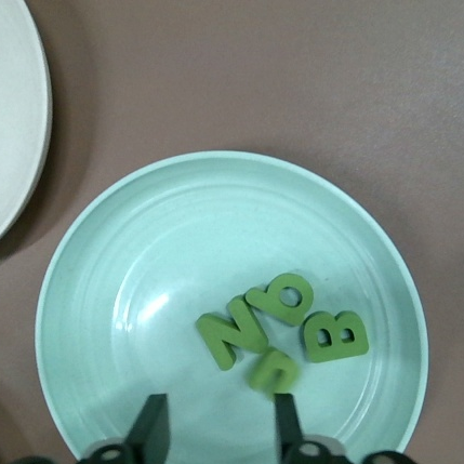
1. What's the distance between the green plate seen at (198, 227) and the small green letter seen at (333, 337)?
About 90 mm.
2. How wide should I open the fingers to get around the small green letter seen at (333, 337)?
About 31 mm.
